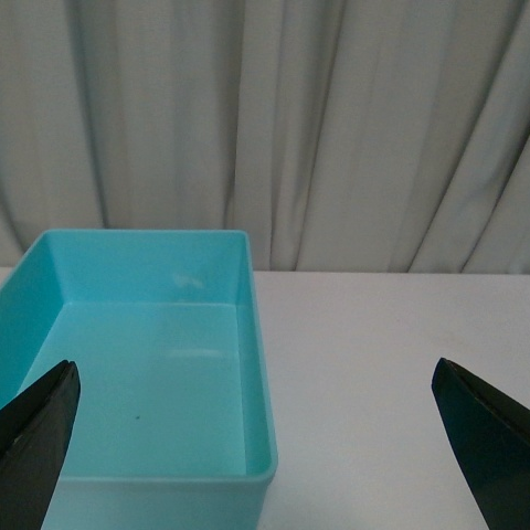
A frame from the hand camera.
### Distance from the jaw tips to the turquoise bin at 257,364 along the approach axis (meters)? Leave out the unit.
0.173

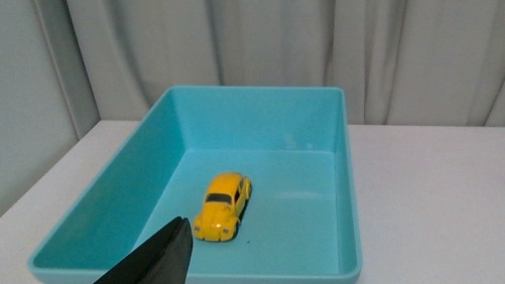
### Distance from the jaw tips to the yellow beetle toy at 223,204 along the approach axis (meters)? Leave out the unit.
0.251

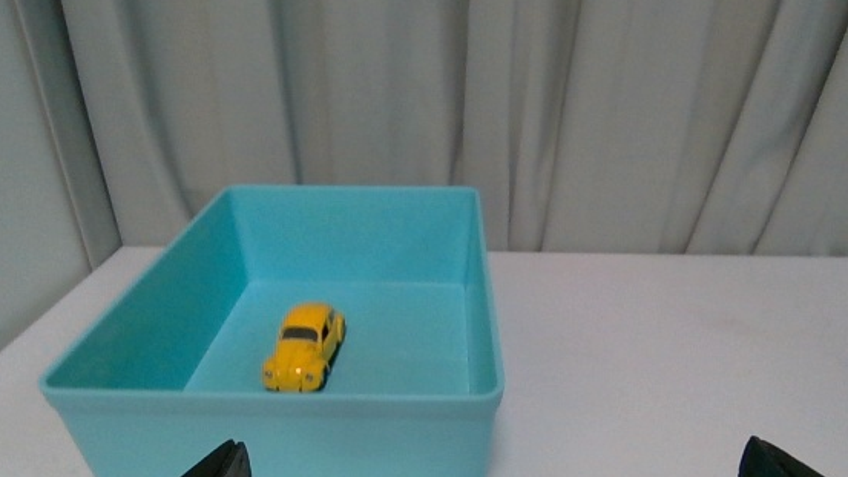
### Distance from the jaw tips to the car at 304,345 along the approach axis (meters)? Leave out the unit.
0.310

